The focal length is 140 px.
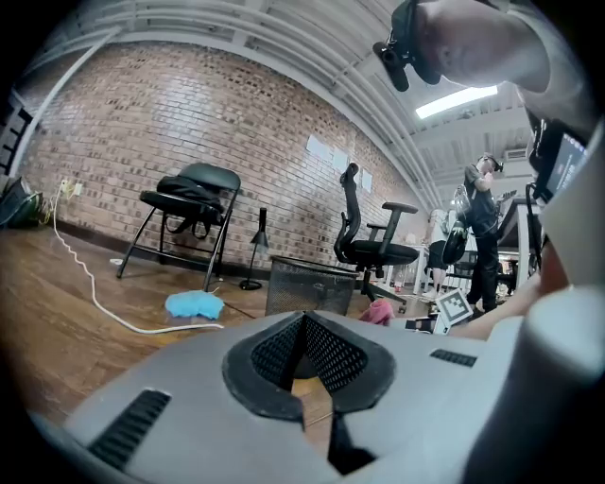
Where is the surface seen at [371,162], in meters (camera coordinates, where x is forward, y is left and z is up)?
(1.992, -1.107, 1.278)

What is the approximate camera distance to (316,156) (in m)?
1.429

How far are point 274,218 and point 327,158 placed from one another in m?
0.983

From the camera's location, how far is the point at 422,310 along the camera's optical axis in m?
0.977

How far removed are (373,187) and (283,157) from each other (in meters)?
1.503

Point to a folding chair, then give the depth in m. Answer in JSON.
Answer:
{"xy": [214, 175], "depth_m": 0.861}

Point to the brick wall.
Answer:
(143, 113)

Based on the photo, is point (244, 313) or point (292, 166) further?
point (292, 166)

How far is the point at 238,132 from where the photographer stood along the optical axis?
1.008 m

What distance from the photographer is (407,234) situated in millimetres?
2642

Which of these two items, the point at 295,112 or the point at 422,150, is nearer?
the point at 295,112

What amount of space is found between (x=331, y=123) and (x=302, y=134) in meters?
0.588

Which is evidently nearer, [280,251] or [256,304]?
[256,304]

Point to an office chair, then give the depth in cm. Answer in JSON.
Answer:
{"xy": [373, 248], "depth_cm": 86.0}

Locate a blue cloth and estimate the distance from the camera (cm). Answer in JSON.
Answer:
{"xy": [195, 303], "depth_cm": 41.9}

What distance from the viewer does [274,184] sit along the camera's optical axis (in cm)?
120.9

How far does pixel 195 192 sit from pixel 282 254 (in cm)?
86.3

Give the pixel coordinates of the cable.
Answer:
[93, 283]

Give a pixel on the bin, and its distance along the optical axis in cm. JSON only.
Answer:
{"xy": [308, 285], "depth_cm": 26.7}

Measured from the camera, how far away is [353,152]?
5.729ft

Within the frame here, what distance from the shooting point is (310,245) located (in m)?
1.426

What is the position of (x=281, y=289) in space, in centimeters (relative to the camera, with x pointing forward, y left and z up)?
(28.0, 4.4, -9.8)

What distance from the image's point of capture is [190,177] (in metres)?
0.779
